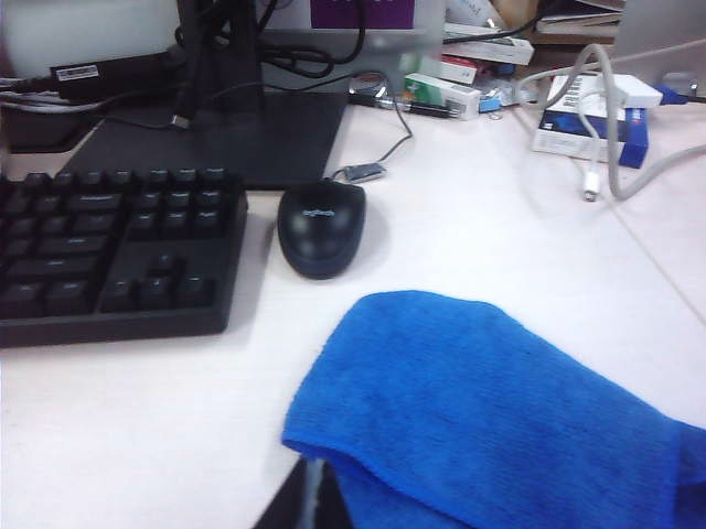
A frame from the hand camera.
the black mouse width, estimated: 57 millimeters.
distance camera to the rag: 220 millimeters.
